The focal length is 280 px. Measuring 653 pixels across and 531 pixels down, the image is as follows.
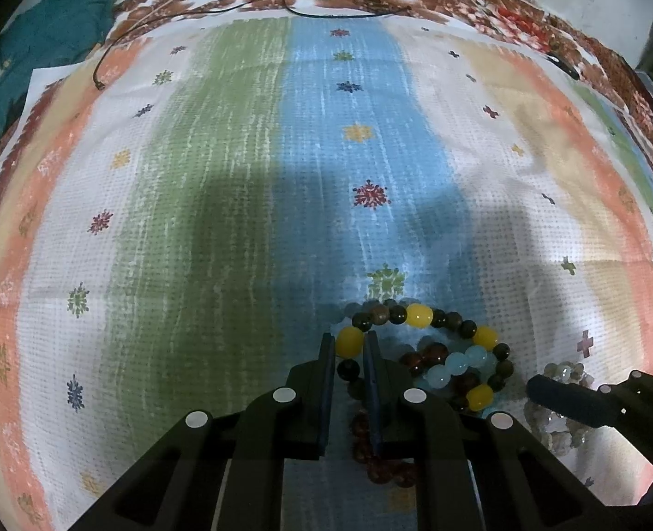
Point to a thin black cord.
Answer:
[336,16]

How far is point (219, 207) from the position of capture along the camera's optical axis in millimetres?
159

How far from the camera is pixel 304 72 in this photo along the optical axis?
21.4 cm

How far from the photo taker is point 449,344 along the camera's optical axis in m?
0.132

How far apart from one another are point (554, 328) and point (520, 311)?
0.032 m

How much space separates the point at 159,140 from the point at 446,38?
1.276 ft

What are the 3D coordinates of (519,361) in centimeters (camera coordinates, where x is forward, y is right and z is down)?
(12.7, 10.9, 5.4)

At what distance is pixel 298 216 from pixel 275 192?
23mm

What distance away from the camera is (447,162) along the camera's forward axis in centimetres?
17.6

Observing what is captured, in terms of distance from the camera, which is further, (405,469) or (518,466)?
(405,469)

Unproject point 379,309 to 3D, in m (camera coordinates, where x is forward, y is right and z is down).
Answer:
(0.133, 0.025, 0.021)

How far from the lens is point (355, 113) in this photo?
0.193 metres

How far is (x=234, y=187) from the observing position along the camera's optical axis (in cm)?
16.5

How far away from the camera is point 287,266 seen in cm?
14.6

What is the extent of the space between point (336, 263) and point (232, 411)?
3.57 inches

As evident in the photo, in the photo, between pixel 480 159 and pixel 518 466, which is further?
pixel 480 159

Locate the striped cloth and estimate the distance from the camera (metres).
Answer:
(233, 153), 0.175 metres

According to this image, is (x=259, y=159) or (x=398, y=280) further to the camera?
(x=259, y=159)

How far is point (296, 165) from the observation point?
6.75 inches
